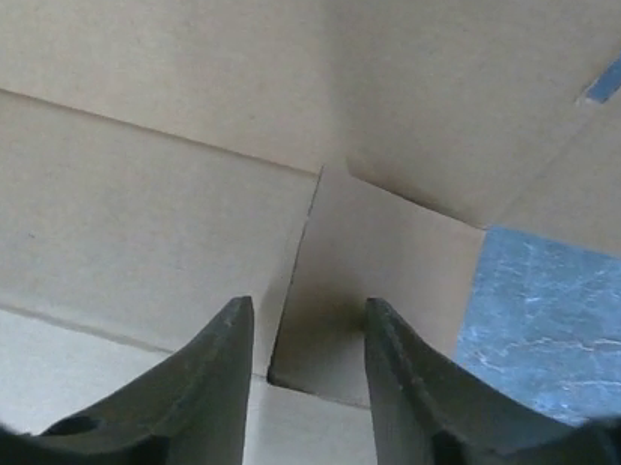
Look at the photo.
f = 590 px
The depth of point <363, 243> is 17 centimeters.
Of point <102, 360> and point <155, 50>, the lower depth value goes to point <155, 50>.
In camera coordinates, point <66, 151> has a depth of 18 centimeters.
Between point <315, 116> and point <426, 291>, the one more in the foreground is point <315, 116>.
